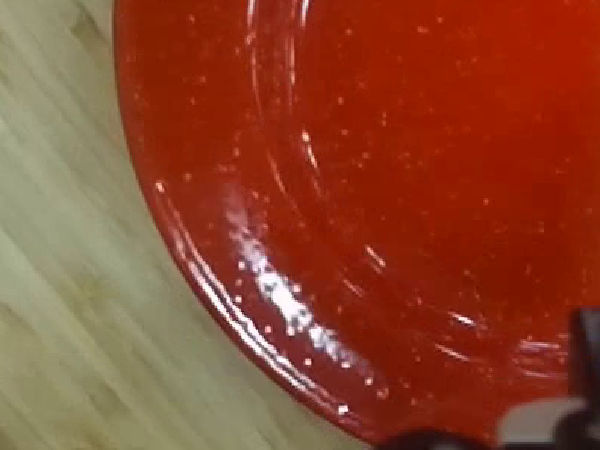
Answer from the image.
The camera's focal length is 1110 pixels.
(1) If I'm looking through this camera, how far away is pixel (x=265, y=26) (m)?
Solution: 0.314 m.
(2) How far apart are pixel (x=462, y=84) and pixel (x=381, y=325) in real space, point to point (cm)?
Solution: 7.7 cm.
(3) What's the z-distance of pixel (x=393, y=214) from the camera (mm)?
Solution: 334 mm.
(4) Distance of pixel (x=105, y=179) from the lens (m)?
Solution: 0.349 m.
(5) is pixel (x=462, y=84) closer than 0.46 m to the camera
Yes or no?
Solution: Yes.
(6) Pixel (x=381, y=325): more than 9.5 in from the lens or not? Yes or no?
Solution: Yes.
